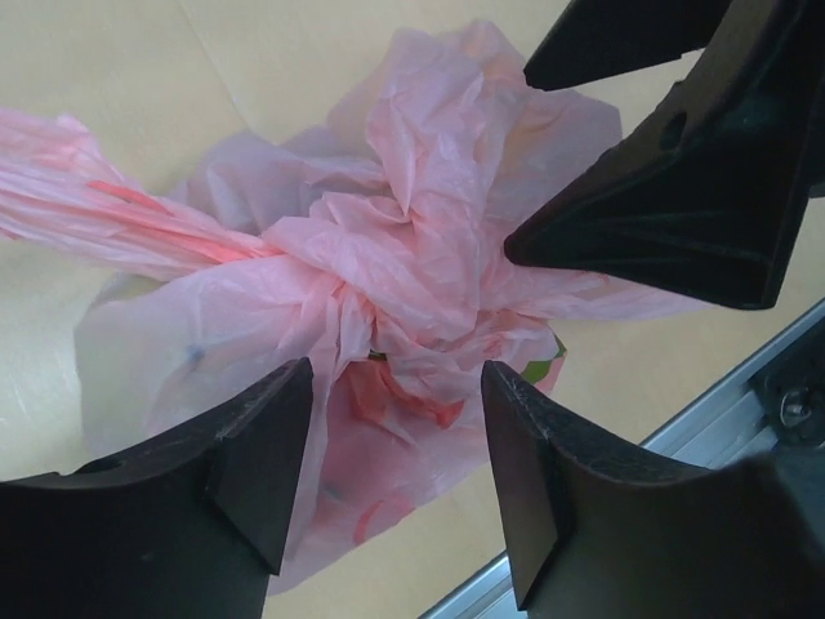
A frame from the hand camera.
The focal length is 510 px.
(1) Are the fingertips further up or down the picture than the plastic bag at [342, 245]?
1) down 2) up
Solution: 1
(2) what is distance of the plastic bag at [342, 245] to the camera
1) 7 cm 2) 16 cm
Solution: 2
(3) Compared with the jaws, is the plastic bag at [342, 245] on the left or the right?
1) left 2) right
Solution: 1
